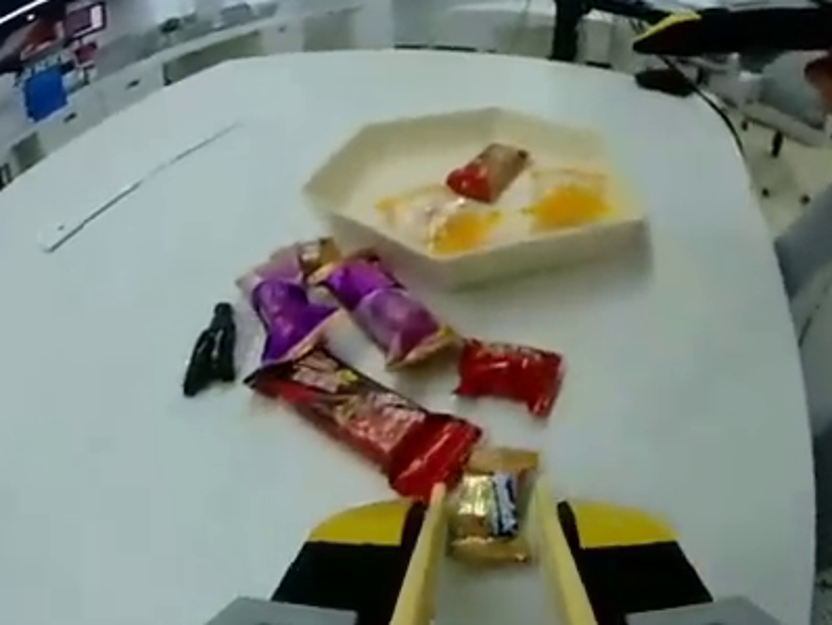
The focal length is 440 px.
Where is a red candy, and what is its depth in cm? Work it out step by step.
Location: (519, 373)
Endpoints: (460, 360), (558, 388)
Size in the image = √((558 − 460)² + (388 − 360)²) = 102 px
Physical size ≈ 4.1 cm
Depth = focal length × physical size / size in the image = 440 × 4.1 / 102 = 17.7 cm
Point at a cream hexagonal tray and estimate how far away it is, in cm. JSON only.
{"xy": [406, 153], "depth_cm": 33.4}
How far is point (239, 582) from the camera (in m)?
0.113
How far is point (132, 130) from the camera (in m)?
0.516
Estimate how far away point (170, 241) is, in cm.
26.2
